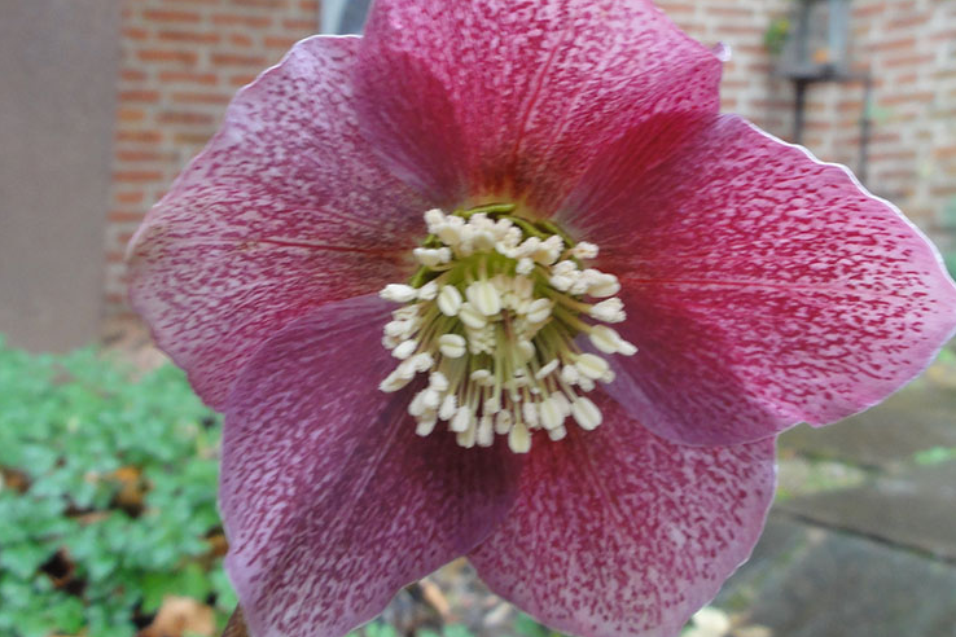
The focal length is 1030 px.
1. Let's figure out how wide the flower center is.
About 2.3 cm.
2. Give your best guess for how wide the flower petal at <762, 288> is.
About 2.7 cm.
